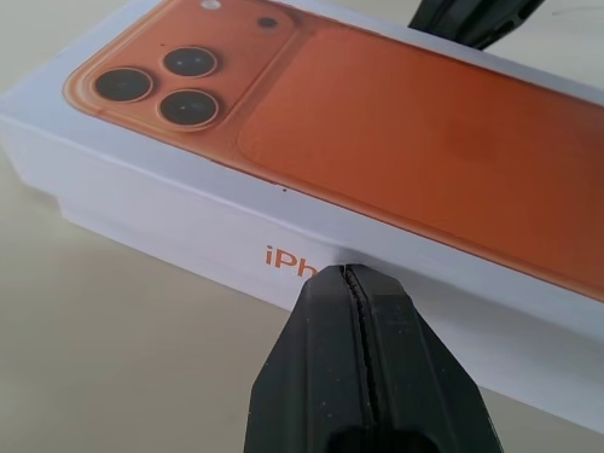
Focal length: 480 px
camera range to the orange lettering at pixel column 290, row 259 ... 11 centimetres
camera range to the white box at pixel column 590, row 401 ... 11 centimetres
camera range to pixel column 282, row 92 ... 12 centimetres
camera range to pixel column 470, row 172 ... 11 centimetres
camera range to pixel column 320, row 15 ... 15 centimetres
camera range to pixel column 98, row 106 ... 11 centimetres
